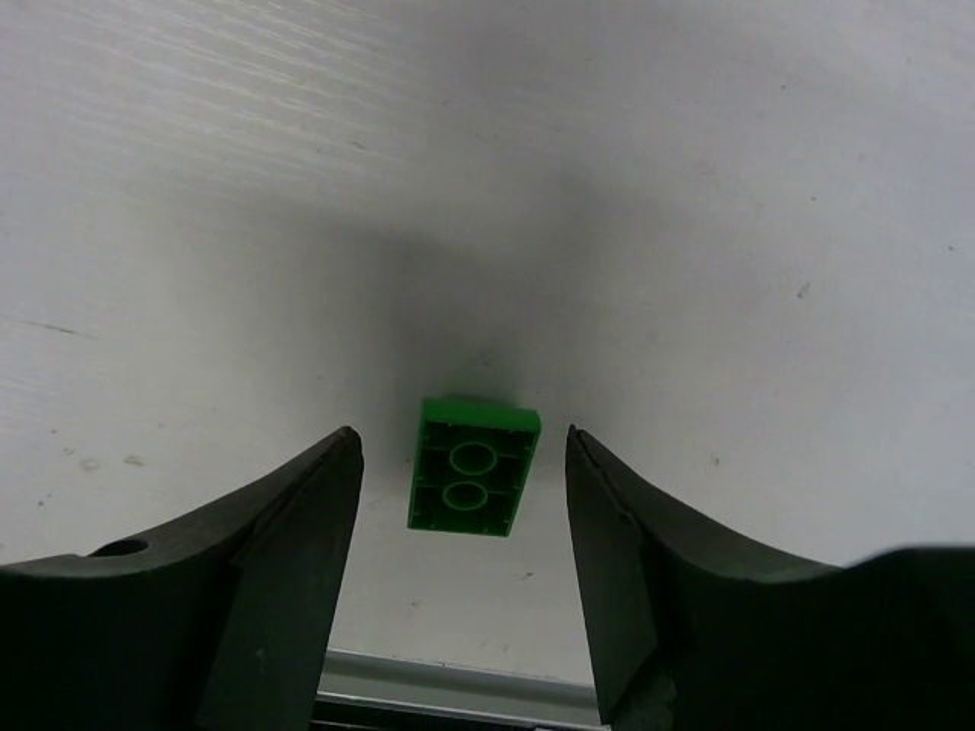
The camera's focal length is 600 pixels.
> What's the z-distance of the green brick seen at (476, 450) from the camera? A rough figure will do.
17 cm.
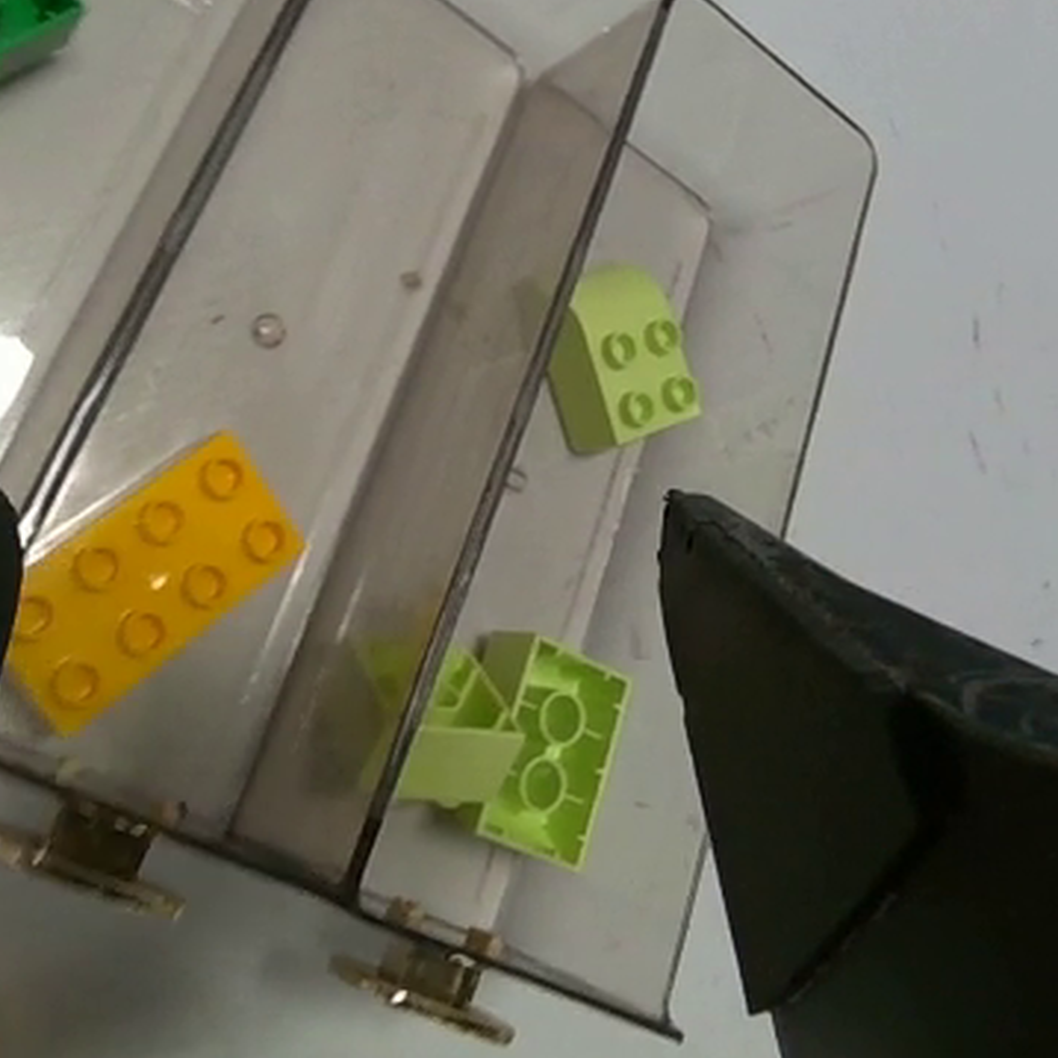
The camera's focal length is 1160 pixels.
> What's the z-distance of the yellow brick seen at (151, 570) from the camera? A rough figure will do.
24 cm.
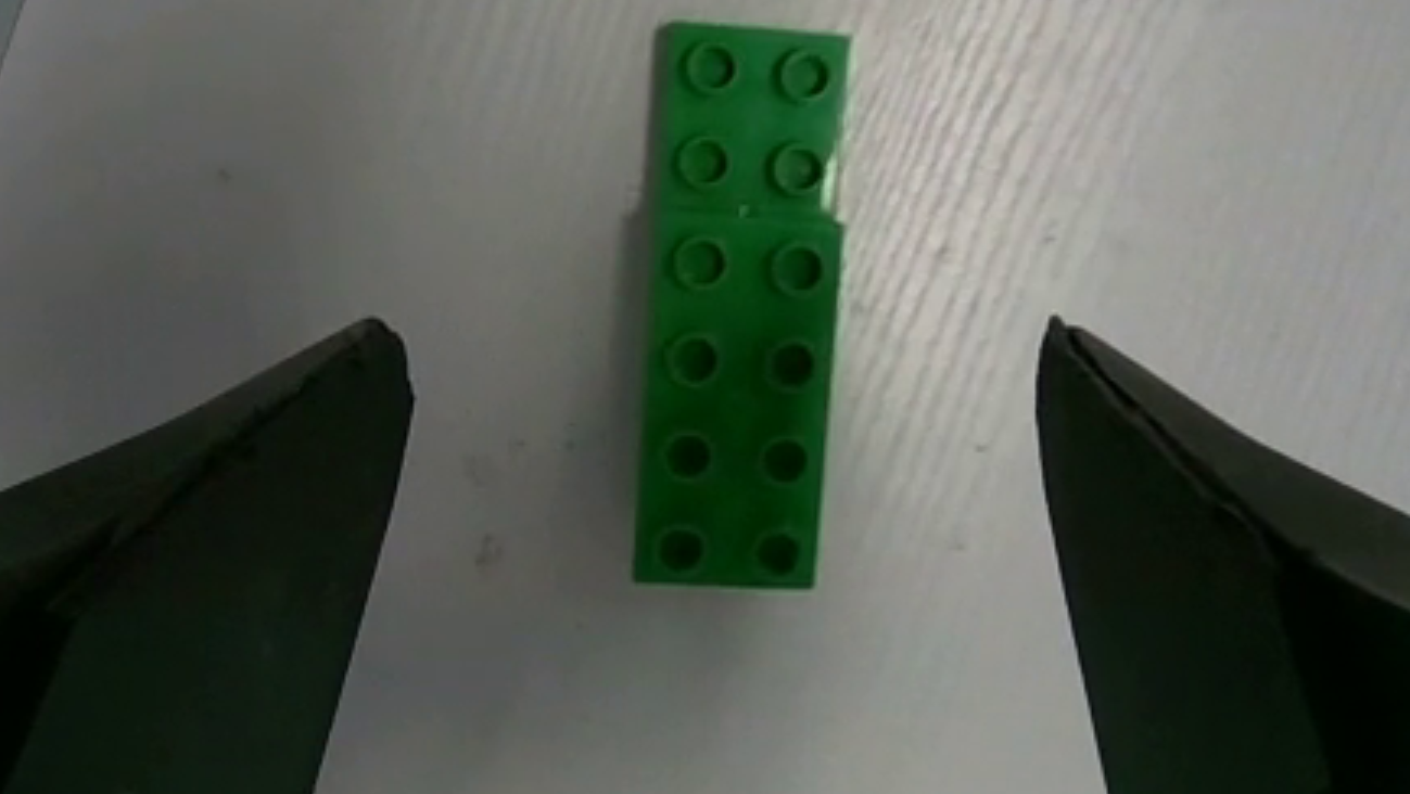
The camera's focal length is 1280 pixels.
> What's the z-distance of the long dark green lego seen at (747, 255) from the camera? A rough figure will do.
21 cm.
